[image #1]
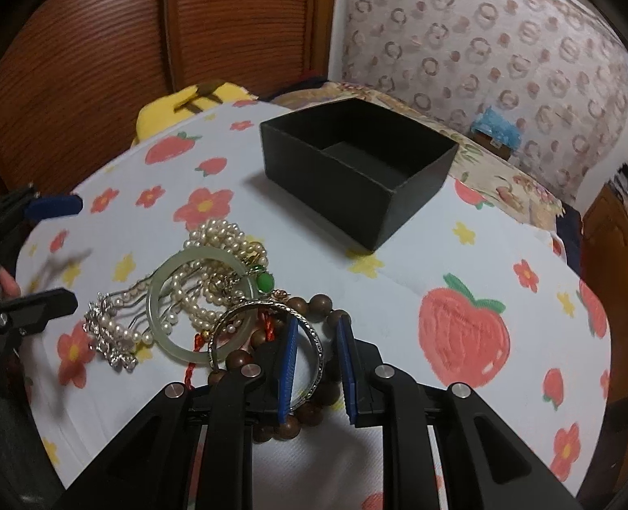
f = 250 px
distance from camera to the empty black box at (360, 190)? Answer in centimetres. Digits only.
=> 14.9
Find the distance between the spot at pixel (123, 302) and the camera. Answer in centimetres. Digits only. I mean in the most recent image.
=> 14.4
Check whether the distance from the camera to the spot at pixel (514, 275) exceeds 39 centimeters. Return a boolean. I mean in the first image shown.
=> false
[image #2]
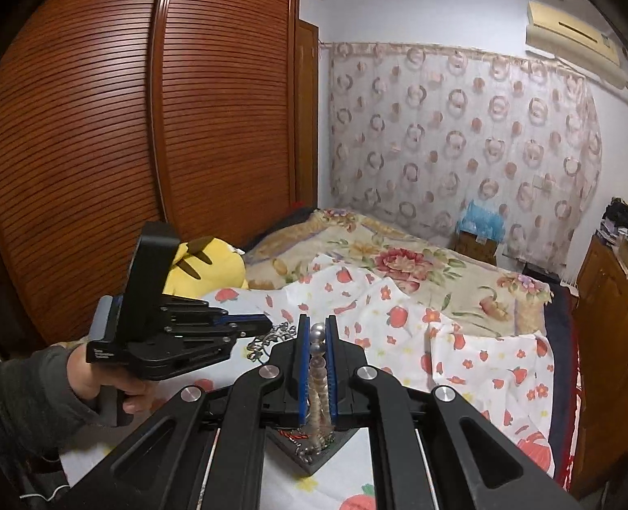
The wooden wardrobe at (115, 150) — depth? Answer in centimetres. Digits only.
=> 59.4
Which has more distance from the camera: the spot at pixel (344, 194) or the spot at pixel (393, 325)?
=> spot at pixel (344, 194)
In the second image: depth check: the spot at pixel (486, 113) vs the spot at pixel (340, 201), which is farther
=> spot at pixel (340, 201)
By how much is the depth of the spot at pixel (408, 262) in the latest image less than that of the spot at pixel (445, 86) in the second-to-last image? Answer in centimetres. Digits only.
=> 26.8
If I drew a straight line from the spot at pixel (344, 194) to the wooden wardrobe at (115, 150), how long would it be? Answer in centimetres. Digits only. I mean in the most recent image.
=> 195.6
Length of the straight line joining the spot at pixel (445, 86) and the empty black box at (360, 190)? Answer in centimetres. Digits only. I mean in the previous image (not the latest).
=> 198.0
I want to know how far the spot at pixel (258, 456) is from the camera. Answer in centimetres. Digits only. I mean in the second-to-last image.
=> 9.6
